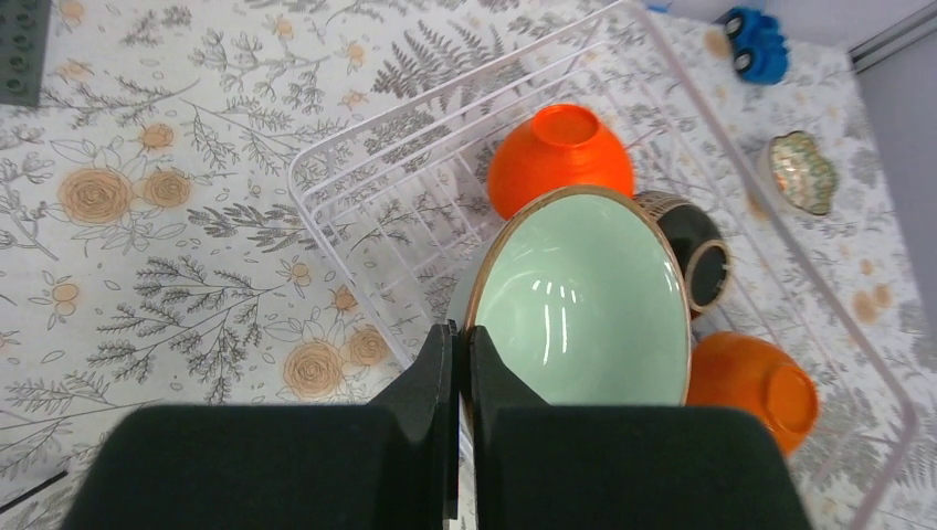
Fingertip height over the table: 214 millimetres
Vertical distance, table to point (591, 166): 106 millimetres
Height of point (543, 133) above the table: 99 millimetres
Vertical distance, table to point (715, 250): 113 millimetres
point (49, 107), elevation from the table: 0 millimetres
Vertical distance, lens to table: 356 millimetres
